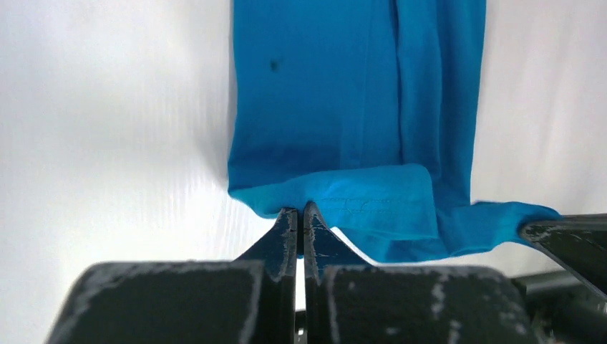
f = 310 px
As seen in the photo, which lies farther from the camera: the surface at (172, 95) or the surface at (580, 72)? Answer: The surface at (580, 72).
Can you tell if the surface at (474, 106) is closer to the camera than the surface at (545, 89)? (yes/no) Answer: Yes.
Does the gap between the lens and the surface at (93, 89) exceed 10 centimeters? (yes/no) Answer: Yes.
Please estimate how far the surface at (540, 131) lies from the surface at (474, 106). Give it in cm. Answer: ~12.4 centimeters.
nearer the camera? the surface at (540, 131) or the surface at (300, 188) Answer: The surface at (300, 188).
